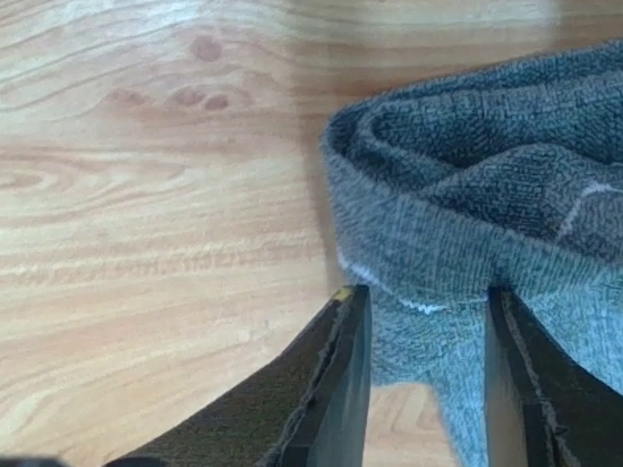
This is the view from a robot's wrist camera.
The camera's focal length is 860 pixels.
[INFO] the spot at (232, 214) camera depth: 19 cm
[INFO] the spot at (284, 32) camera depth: 16 cm
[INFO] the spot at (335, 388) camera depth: 10 cm
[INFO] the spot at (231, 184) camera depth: 18 cm
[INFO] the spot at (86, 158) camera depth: 18 cm
